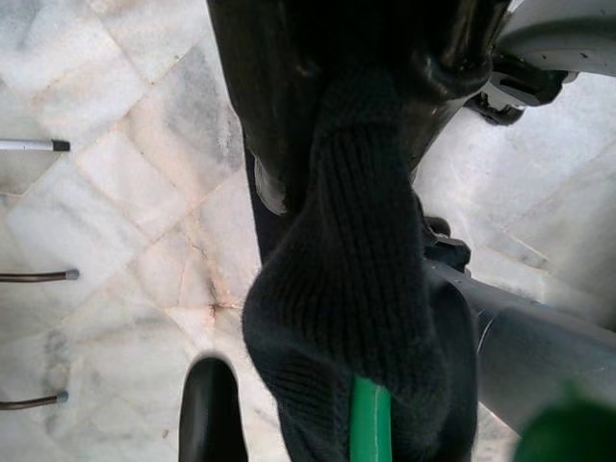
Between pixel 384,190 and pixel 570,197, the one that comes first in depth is pixel 384,190.
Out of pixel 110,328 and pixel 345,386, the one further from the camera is pixel 110,328.
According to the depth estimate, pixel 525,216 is 722 millimeters from the camera.
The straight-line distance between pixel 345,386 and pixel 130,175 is 870 millimeters.
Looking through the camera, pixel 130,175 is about 822 millimeters away.
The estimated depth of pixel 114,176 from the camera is 827 millimeters.
